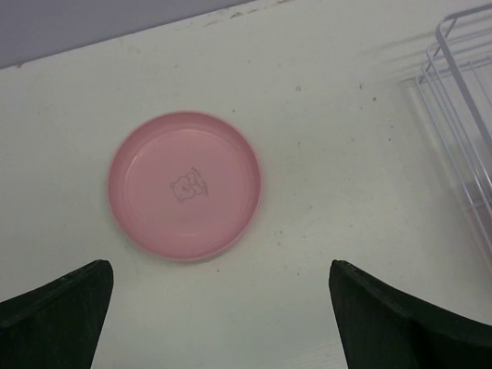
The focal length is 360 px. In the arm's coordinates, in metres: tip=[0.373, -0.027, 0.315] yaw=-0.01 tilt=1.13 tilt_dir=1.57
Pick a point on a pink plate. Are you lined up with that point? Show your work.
Pink plate: pixel (185, 186)
Spot straight below the gripper: (231, 301)
Error right in the image ≈ -0.060 m
Error up in the image ≈ 0.146 m
Image right, in the arm's axes = (cos(yaw), sin(yaw)) = (cos(-0.01), sin(-0.01)) = (1.000, -0.010)
Image up, in the arm's axes = (-sin(yaw), cos(yaw)) = (0.010, 1.000)
Move = error right × image right + error up × image up = -0.060 × (1.000, -0.010) + 0.146 × (0.010, 1.000) = (-0.059, 0.147) m
Goal = tip + move = (0.373, -0.027) + (-0.059, 0.147) = (0.314, 0.120) m
Length of the move = √((-0.059)² + 0.147²) = 0.158 m
Lined up (within 0.02 m)? 0.158 ≥ 0.02, so no
